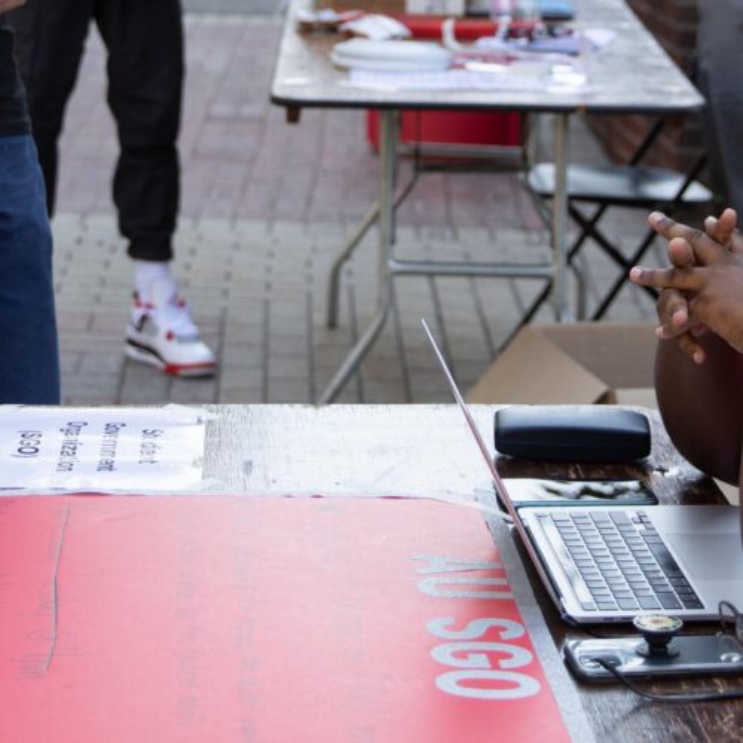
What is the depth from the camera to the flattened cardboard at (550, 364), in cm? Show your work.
Opposite edges: (467, 392), (654, 396)
Actual span parallel to the image plane ≈ 39.2 cm
Span in pixels = √((654 − 467)² + (396 − 392)²) = 187 px
Focal length ≈ 1630 px
Depth = focal length × actual span / span in pixels = 1630 × 39.2 / 187 = 341.7 cm
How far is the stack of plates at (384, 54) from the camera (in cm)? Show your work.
Opposite edges: (331, 53), (451, 57)
Actual span parallel to the image plane ≈ 28.6 cm
Span in pixels = √((451 − 331)² + (57 − 53)²) = 120 px
Depth = focal length × actual span / span in pixels = 1630 × 28.6 / 120 = 388.5 cm
